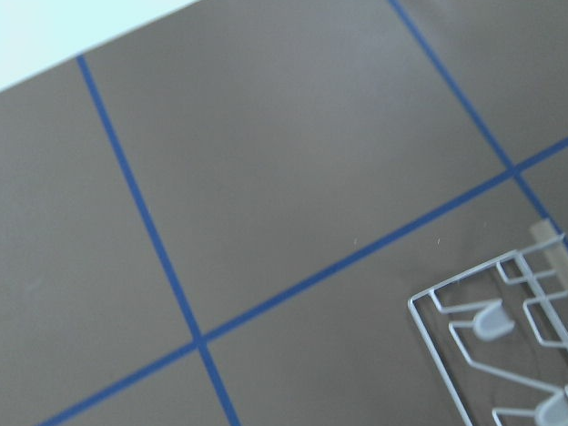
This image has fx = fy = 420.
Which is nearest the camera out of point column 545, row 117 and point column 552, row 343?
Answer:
Point column 552, row 343
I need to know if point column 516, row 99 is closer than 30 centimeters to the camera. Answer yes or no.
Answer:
No
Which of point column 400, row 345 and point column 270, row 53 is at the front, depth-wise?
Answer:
Point column 400, row 345
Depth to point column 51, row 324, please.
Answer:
46.7 centimeters
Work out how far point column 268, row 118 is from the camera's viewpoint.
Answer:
52.3 centimeters
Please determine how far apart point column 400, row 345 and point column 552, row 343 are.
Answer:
15.7 centimeters
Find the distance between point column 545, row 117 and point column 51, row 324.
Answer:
62.3 centimeters
